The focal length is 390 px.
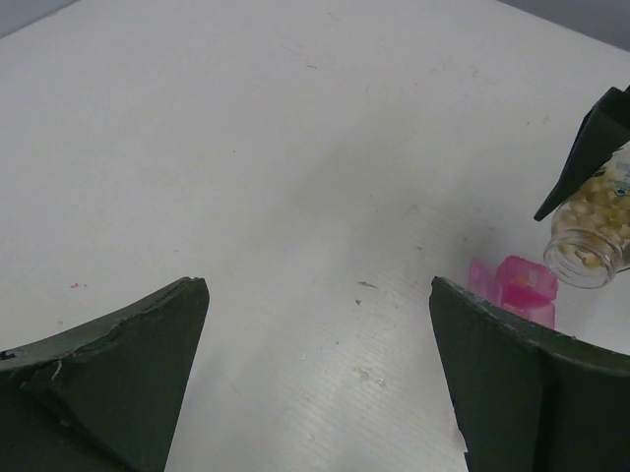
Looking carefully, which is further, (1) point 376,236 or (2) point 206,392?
(1) point 376,236

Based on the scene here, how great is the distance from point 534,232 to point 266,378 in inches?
10.11

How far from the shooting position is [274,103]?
1.285 ft

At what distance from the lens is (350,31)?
465 millimetres

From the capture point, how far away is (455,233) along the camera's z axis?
1.076 ft

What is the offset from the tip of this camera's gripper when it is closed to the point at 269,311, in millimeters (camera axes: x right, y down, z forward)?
(-34, 34, 132)

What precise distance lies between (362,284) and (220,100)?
0.777 feet

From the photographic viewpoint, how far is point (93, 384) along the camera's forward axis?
7.7cm

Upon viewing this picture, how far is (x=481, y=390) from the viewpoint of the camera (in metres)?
0.101

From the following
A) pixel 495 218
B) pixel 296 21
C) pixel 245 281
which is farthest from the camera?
pixel 296 21

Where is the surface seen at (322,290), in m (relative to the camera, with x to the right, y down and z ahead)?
(0.005, 0.038, 0.293)

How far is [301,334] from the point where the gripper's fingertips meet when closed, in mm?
135

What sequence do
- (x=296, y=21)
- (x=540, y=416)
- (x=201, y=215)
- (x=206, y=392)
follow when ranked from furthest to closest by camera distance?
(x=296, y=21), (x=201, y=215), (x=206, y=392), (x=540, y=416)

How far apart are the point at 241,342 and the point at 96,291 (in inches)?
4.47

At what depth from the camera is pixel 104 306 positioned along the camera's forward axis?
0.899 ft

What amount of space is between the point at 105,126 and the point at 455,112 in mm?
349

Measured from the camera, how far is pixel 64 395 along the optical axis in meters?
0.069

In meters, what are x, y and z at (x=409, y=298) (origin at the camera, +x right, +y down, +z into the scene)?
(0.071, 0.045, 0.295)

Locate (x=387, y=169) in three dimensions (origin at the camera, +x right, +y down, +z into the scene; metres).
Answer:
(0.067, -0.065, 0.358)

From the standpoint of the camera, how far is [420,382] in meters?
0.264

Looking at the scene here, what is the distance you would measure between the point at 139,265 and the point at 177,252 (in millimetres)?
30

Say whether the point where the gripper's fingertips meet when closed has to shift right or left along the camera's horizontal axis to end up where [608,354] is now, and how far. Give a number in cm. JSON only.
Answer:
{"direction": "right", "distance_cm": 5.9}

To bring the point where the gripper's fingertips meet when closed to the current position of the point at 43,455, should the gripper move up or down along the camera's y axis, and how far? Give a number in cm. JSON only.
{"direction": "down", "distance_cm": 2.0}

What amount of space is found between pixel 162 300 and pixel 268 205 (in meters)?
0.219

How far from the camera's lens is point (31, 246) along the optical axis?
293 millimetres

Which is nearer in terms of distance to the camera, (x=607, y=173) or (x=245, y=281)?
(x=607, y=173)

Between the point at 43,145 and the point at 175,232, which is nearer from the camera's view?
the point at 175,232
